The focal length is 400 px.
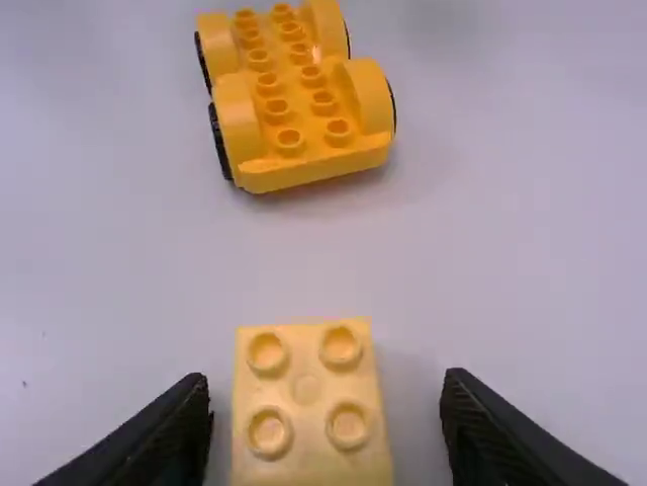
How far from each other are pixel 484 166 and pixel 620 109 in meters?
0.072

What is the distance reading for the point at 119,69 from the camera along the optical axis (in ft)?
0.619

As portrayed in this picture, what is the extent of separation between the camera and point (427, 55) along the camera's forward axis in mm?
191

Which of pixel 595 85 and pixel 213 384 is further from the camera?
pixel 595 85

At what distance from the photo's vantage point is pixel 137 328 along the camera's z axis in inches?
4.56

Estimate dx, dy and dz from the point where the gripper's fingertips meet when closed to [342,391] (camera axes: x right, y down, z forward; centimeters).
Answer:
(0.3, -0.4, -0.9)

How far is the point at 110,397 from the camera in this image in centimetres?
10.5

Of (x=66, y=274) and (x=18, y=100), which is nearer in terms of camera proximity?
(x=66, y=274)

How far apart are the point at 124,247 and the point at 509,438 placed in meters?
0.122

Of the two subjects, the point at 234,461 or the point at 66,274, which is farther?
the point at 66,274

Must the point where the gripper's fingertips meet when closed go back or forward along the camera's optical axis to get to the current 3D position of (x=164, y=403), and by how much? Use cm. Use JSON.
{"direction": "back", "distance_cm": 2.0}

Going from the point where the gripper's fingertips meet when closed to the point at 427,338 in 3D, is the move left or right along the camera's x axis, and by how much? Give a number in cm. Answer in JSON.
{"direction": "right", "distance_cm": 2.8}

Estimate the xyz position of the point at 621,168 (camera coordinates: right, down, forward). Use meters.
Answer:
(0.112, -0.030, 0.148)

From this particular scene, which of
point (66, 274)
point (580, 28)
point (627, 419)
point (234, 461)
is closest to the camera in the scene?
point (234, 461)

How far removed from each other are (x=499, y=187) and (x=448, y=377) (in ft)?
0.267

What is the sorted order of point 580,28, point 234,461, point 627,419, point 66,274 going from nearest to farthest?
point 234,461
point 627,419
point 66,274
point 580,28

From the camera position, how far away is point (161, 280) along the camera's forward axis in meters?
0.125

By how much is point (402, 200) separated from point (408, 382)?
0.063m

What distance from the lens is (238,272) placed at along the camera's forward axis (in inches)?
4.95

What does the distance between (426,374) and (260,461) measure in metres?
0.050

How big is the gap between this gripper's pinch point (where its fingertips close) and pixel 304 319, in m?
0.026

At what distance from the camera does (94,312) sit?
0.390ft

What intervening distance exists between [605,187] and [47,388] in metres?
0.190

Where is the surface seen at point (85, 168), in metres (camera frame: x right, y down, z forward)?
(-0.093, -0.031, 0.153)

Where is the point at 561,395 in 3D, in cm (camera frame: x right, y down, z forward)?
(6.2, 3.9, 10.3)

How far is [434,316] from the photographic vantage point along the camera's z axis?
11.6cm

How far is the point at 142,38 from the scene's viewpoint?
0.203 meters
